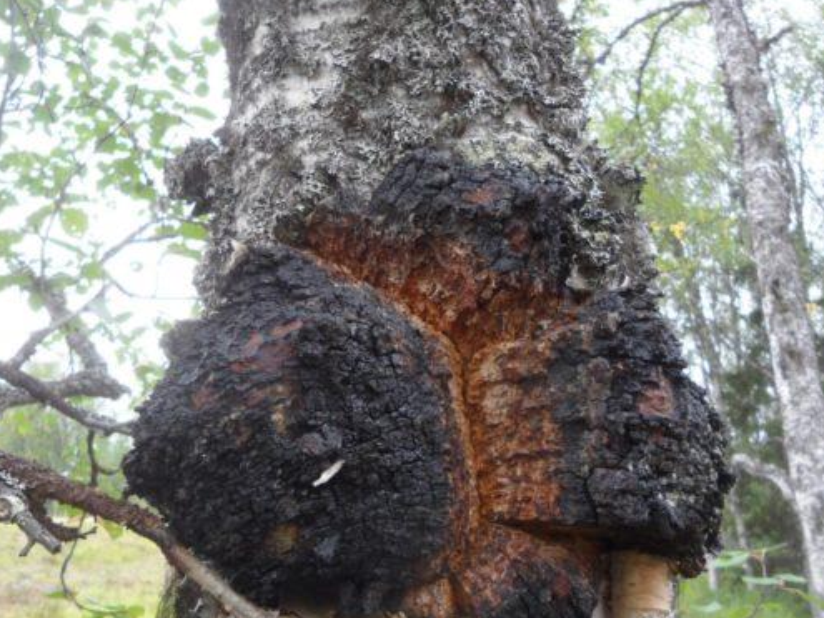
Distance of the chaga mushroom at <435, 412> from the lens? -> 585 mm
